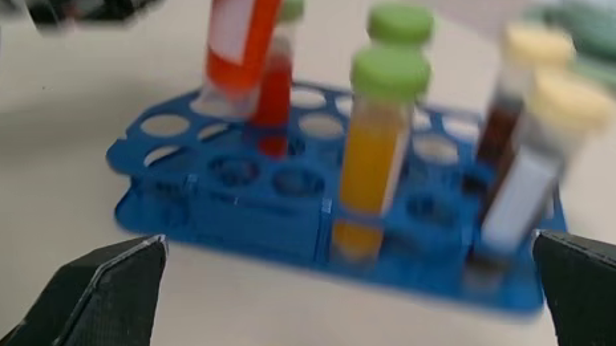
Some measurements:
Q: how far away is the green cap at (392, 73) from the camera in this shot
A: About 22.2 cm from the camera.
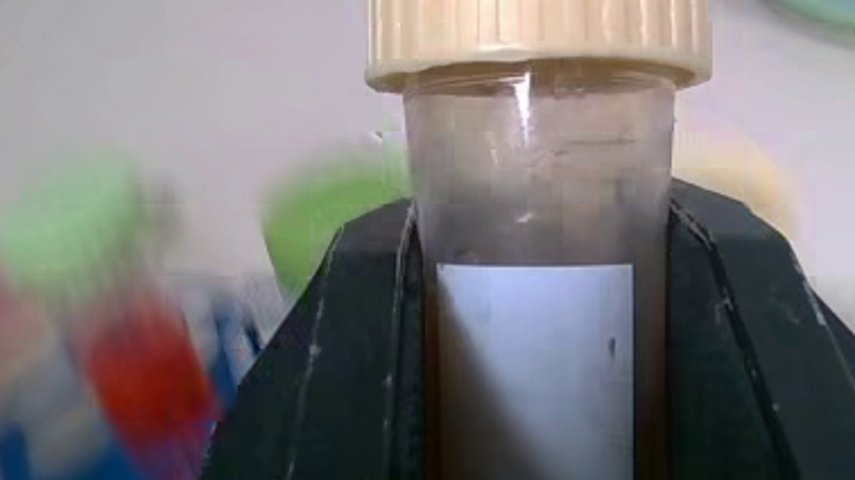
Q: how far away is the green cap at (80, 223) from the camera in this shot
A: About 19.6 cm from the camera.
